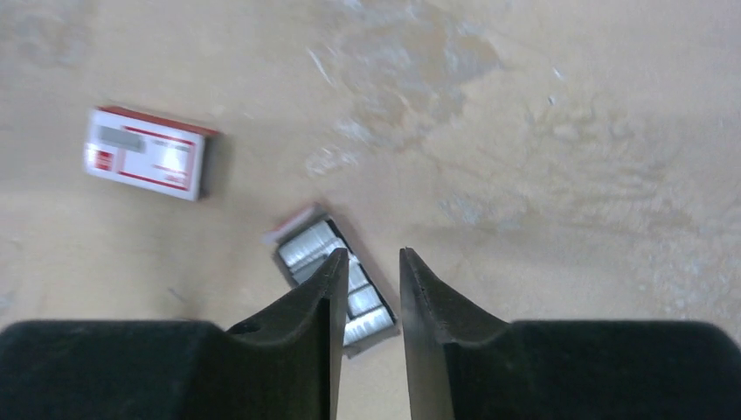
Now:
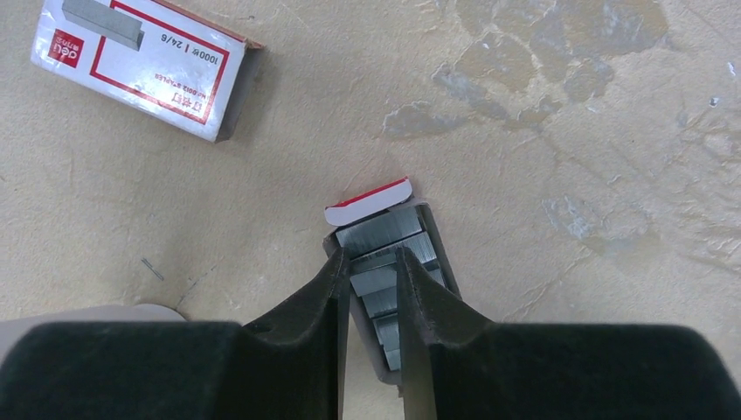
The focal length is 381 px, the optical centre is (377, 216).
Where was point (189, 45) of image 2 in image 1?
[170, 143]
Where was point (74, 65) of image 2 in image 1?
[109, 169]
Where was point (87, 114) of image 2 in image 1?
[123, 197]
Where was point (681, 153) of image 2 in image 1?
[537, 144]
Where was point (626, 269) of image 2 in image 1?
[519, 243]
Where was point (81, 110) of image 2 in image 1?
[119, 195]
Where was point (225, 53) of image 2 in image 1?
[192, 144]
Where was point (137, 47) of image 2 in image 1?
[142, 151]
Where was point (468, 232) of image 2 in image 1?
[385, 234]
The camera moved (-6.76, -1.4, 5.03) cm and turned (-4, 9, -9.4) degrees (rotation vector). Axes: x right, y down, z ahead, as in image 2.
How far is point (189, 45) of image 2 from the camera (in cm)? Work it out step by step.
Same point in image 1: (170, 143)
Lens distortion: small
Corrected for the turn = (170, 143) rotated by (4, -9, 9.4) degrees = (99, 63)
Parallax in x = 99 - 189 = -90 px
Pixels from centre = 99 - 377 = -278 px
Depth = (focal length * move right - pixels from centre * move ahead) / parallax = (381 * (-6.76) - (-278) * 5.03) / (-90) = (-2575.56 - (-1398.34)) / (-90) = -1177.22 / (-90) = 13.1 cm
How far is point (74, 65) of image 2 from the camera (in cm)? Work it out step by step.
Same point in image 1: (109, 169)
Lens distortion: small
Corrected for the turn = (109, 169) rotated by (4, -9, 9.4) degrees = (18, 78)
Parallax in x = 18 - 74 = -56 px
Pixels from centre = 18 - 377 = -359 px
Depth = (focal length * move right - pixels from centre * move ahead) / parallax = (381 * (-6.76) - (-359) * 5.03) / (-56) = (-2575.56 - (-1805.77)) / (-56) = -769.79 / (-56) = 13.7 cm
